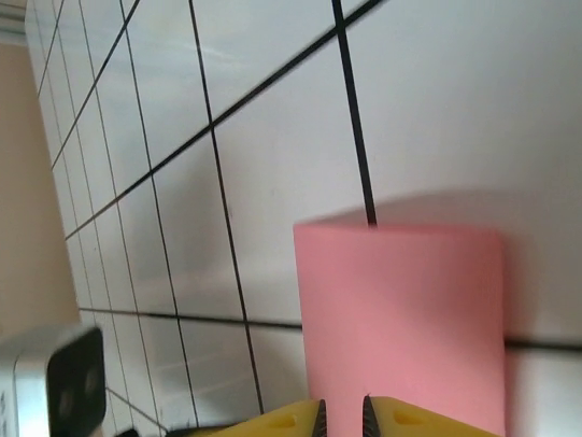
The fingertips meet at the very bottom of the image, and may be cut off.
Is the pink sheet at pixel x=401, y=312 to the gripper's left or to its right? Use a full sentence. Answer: To center on the pink sheet at pixel x=401, y=312, the arm must translate right.
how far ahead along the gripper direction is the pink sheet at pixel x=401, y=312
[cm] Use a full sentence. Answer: The axial distance from the jaws to the pink sheet at pixel x=401, y=312 is 4.5cm.
